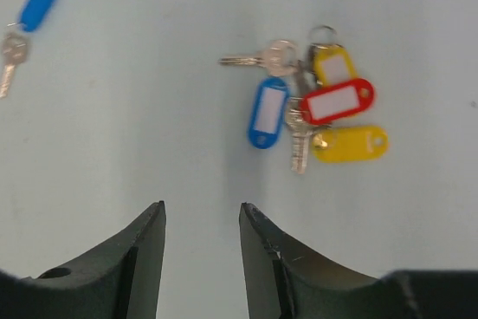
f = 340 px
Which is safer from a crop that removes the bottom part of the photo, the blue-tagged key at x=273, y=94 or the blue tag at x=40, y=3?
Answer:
the blue tag
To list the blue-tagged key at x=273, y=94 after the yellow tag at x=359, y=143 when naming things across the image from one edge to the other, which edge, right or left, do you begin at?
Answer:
right
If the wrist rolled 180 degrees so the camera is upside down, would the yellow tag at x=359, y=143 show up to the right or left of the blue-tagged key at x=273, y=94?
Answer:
left
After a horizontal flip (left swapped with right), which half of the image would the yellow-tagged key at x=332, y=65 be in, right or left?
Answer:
left
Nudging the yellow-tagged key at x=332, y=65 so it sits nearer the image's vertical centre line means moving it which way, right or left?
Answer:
left
